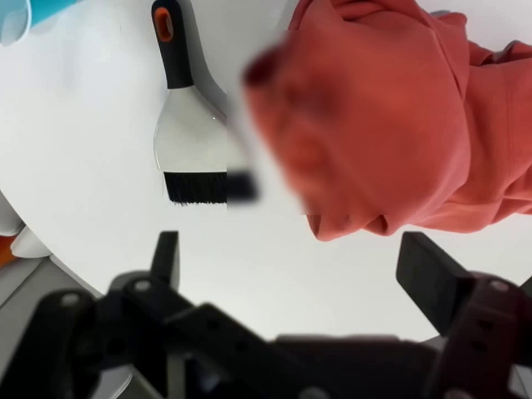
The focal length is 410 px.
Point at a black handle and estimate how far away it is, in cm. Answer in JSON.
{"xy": [169, 24], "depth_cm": 48.4}
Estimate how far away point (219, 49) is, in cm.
50.3
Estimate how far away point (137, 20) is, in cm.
51.2
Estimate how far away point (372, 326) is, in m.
0.705
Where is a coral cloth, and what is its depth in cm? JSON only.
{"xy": [408, 118], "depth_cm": 34.6}
